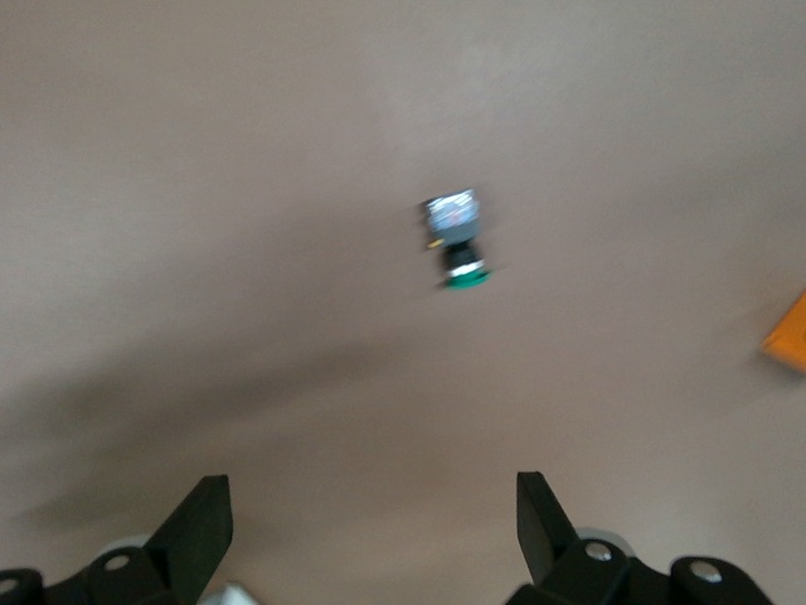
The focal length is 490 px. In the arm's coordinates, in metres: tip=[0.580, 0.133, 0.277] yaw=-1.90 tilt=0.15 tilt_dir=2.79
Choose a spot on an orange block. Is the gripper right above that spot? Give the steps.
Orange block: at (785, 343)
Going straight down, the gripper lands at: (391, 287)
Gap right in the image: about 0.357 m
Gap up in the image: about -0.052 m
Image right, in the arm's axes = (cos(yaw), sin(yaw)) = (cos(-1.90), sin(-1.90)) = (-0.323, -0.946)
Image up, in the arm's axes = (-sin(yaw), cos(yaw)) = (0.946, -0.323)
Move = gap right * image right + gap up * image up = 0.357 * (-0.323, -0.946) + (-0.052) * (0.946, -0.323) = (-0.165, -0.321) m
Target = tip + move = (0.580, 0.133) + (-0.165, -0.321) = (0.415, -0.188) m
Distance to move = sqrt((-0.165)^2 + (-0.321)^2) = 0.361 m
Lined up (within 0.02 m)? 0.361 >= 0.02, so no
